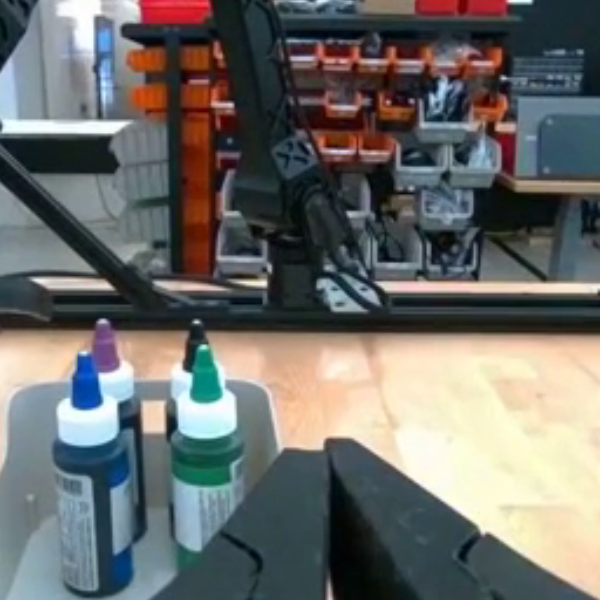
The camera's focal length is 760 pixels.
Can you tell how far the blue-filled bottle at (90, 481) is from the camera?
(A) 72.8 centimeters
(B) 154.8 centimeters
(C) 34.2 centimeters
(D) 329.3 centimeters
C
Please tell me how long the blue-filled bottle at (90, 481) is.
(A) 11.5 centimeters
(B) 5.9 centimeters
(C) 22.6 centimeters
A
width of the blue-filled bottle at (90, 481)?
(A) 0.8 centimeters
(B) 3.6 centimeters
(C) 1.7 centimeters
B
